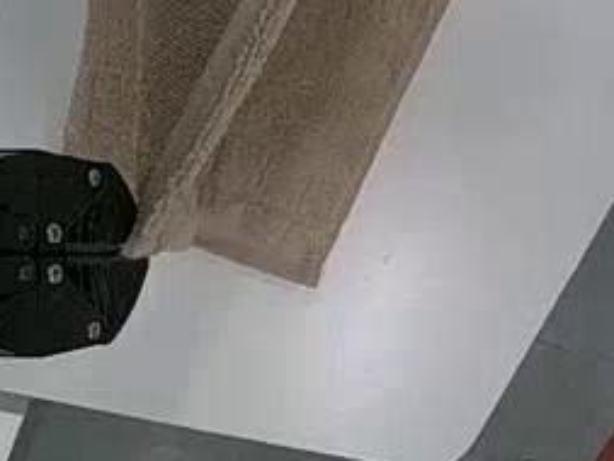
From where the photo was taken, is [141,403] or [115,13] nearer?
[115,13]

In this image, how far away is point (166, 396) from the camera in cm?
34.0

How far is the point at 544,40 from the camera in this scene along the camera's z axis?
336 millimetres

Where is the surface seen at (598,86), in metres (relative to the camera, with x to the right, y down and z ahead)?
(0.201, -0.099, 0.358)

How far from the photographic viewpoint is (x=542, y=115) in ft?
1.158

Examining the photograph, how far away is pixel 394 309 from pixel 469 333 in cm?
7.2

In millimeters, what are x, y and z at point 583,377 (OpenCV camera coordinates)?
(905, 481, 1670)

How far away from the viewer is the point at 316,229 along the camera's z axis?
0.328 meters

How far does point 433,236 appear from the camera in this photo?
35.8 cm

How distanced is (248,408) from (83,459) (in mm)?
1105

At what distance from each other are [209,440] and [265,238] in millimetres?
1161

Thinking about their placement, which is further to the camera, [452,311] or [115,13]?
[452,311]

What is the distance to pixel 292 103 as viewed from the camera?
299 millimetres

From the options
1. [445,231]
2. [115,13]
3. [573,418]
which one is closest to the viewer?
[115,13]

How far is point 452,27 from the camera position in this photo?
12.44 inches

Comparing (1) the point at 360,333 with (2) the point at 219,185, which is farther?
(1) the point at 360,333

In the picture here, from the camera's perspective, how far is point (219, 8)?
257mm

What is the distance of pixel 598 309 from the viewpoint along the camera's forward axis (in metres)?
1.587

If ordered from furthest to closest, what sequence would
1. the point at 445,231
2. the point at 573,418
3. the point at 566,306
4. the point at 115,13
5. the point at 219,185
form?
the point at 573,418 > the point at 566,306 > the point at 445,231 > the point at 219,185 > the point at 115,13

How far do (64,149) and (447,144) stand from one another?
0.225 metres

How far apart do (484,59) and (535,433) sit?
5.556ft

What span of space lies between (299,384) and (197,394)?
0.070 meters

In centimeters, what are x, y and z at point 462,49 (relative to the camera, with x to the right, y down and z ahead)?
(9.5, -11.0, 32.2)
